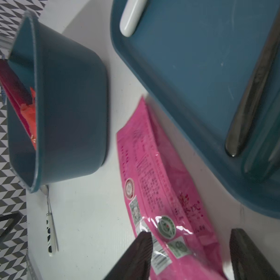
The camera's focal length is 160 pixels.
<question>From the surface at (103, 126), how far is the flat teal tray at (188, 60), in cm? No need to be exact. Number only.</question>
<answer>12</answer>
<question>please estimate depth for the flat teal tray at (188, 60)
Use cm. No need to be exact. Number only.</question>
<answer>11</answer>
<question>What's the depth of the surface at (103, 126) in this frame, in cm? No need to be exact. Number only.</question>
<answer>19</answer>
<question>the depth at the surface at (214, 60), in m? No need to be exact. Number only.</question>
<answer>0.09</answer>
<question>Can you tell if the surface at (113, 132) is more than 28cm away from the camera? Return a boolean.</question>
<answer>false</answer>
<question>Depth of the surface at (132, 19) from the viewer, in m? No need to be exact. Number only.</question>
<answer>0.15</answer>
